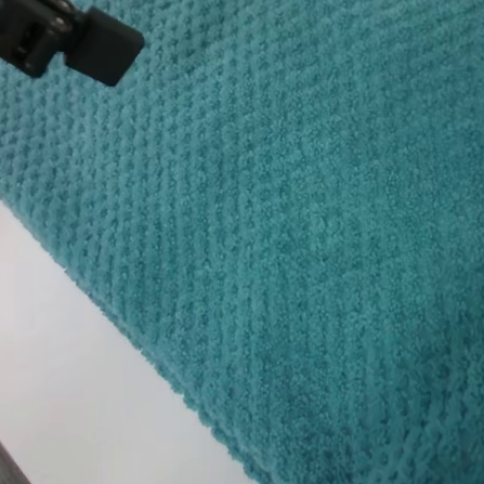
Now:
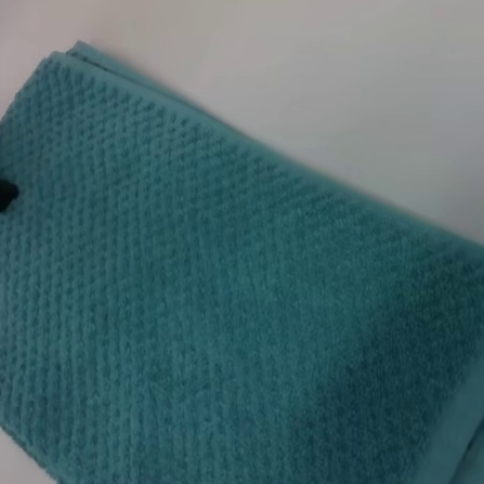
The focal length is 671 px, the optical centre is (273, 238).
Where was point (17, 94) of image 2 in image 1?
out of view
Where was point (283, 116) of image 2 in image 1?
out of view
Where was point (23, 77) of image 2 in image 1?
out of view
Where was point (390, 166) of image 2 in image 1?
out of view
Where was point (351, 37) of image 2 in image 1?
out of view
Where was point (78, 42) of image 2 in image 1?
out of view
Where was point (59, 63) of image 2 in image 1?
out of view
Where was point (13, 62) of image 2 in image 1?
out of view
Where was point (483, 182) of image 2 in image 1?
out of view
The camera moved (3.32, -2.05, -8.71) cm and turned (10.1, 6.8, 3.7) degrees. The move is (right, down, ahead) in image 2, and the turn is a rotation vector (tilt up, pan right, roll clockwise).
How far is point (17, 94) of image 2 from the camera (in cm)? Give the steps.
Same point in image 1: out of view, so can't triangulate
Estimated depth ≈ 36.6 cm
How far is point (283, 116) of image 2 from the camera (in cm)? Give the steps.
Same point in image 1: out of view, so can't triangulate
Estimated depth ≈ 32.5 cm
